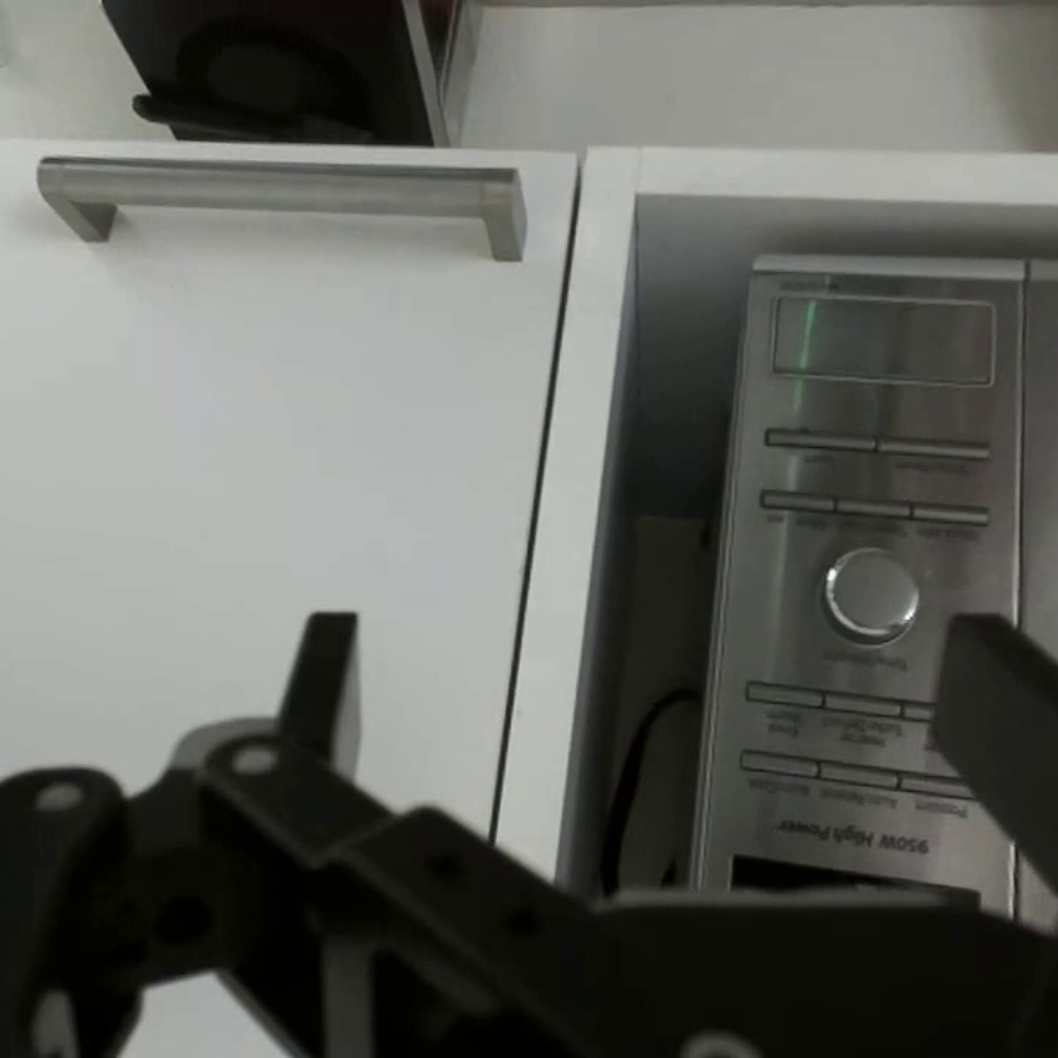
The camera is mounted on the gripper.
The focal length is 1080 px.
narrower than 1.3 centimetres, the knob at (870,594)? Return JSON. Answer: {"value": false}
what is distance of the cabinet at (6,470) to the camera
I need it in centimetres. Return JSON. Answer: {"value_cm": 38.2}
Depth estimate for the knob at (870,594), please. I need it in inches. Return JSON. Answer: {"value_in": 12.8}
